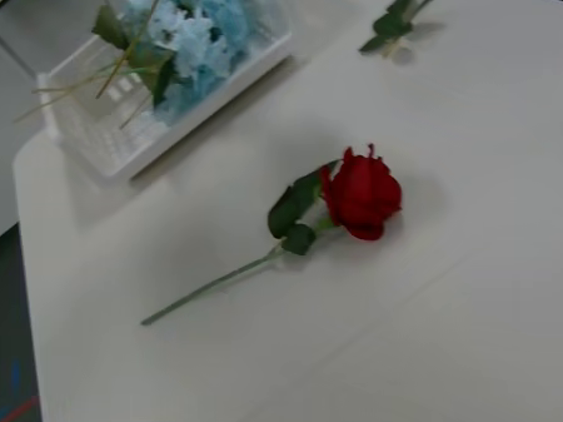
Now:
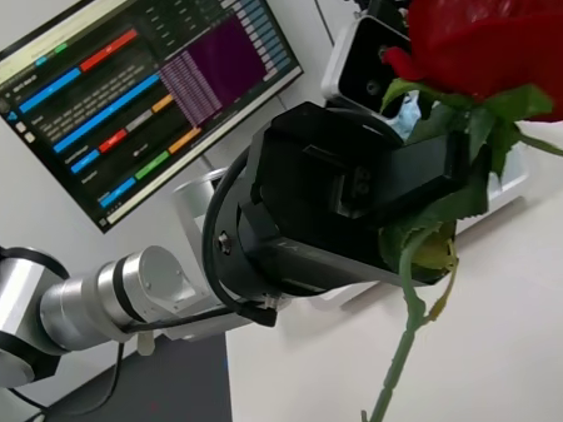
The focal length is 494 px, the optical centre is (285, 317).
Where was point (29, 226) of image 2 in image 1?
out of view
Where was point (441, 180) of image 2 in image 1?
moved
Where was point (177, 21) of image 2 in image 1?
out of view
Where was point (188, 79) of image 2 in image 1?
out of view
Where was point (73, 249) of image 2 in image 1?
out of view
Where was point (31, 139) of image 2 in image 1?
out of view
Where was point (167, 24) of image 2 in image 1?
out of view
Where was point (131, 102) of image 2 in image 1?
out of view
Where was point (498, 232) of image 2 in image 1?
[270, 94]
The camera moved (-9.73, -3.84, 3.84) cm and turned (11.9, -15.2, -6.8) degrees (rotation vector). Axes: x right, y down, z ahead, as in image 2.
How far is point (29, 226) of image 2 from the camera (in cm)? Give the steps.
In image 1: out of view, so can't triangulate
Depth by eye ≈ 233.5 cm
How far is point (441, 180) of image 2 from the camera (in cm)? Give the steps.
In image 1: it moved, so can't triangulate
Depth by eye ≈ 17.8 cm
